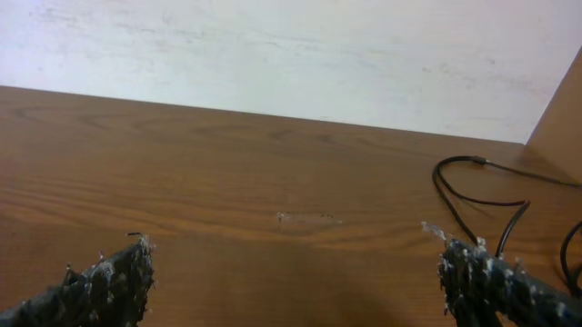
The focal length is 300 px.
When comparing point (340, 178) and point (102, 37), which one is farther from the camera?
point (102, 37)

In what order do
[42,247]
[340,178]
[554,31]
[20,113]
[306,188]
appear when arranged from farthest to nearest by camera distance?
1. [554,31]
2. [20,113]
3. [340,178]
4. [306,188]
5. [42,247]

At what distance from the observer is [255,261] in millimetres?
298

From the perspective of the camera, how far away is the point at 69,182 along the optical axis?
364 mm

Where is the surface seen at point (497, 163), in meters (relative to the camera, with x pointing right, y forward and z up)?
(0.398, 0.555, -0.002)

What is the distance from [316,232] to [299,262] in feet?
0.161

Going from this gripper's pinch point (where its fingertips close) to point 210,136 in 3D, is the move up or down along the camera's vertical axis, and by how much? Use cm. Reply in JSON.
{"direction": "up", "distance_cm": 7.9}

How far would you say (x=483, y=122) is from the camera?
62.2cm

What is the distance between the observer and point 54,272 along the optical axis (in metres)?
0.260

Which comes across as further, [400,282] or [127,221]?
[127,221]

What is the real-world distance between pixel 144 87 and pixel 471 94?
2.149 feet

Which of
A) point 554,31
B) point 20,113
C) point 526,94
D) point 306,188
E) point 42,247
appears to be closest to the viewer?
point 42,247

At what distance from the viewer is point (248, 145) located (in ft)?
1.626

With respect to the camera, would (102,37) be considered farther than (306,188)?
Yes

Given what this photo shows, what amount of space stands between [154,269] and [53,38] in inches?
20.35

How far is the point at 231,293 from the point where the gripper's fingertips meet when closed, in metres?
0.195

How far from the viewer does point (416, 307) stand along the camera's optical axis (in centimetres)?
27.4

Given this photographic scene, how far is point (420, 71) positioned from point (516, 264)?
0.374 meters

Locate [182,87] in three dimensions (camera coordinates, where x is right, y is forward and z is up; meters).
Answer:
(-0.210, 0.582, 0.148)

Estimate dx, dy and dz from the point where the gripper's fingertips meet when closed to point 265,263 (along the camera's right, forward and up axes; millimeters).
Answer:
(-22, 201, -67)

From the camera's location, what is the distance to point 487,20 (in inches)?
20.51

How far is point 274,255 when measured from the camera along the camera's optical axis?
306 mm

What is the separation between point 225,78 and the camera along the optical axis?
0.572 m

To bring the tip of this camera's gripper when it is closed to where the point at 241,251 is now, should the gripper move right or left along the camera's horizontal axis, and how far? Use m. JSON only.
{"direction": "left", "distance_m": 0.048}

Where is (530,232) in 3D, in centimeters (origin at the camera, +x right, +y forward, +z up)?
(32.2, 38.8, -9.4)

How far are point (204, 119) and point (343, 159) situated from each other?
0.890ft

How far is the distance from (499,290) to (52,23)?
0.713m
